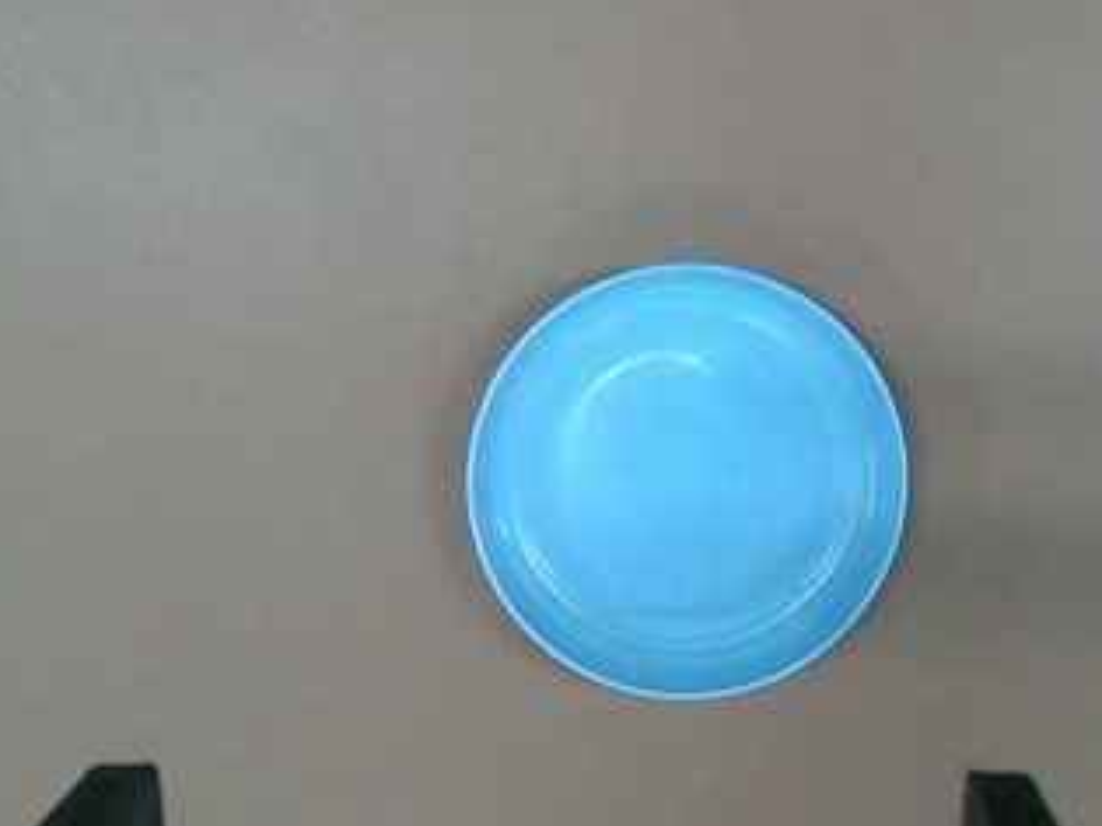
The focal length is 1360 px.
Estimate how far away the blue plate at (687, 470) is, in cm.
61.9
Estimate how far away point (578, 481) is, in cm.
63.2
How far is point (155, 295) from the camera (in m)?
0.627
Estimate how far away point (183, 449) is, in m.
0.632
